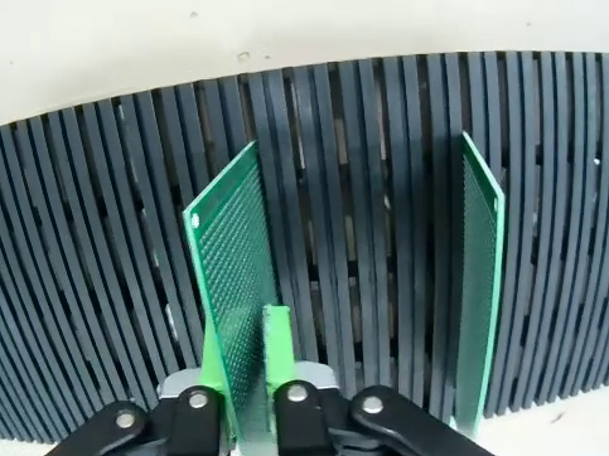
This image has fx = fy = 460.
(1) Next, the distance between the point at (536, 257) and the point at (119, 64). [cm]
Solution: 19.2 cm
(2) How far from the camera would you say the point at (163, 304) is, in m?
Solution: 0.184 m
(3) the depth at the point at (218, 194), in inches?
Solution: 4.6 in
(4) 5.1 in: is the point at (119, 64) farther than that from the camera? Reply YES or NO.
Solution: YES
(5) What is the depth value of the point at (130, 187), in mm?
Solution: 164 mm
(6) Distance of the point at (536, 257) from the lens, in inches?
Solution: 7.0 in
